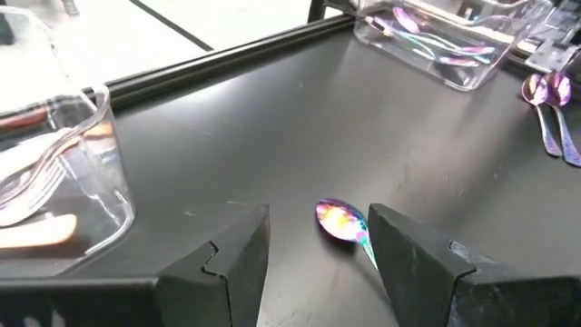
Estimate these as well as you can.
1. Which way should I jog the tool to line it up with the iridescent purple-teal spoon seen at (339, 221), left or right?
right
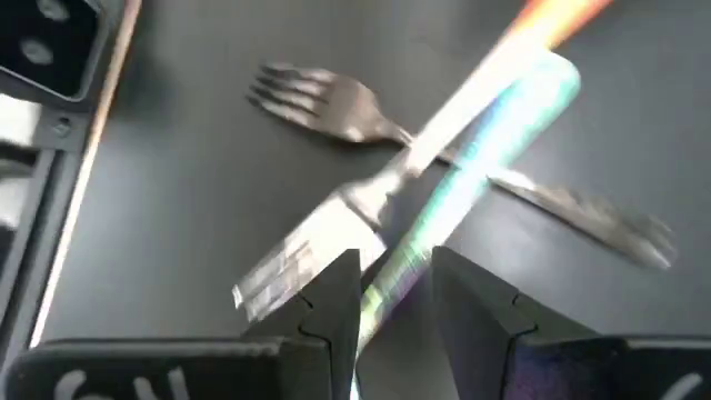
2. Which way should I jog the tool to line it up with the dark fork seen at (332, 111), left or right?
left
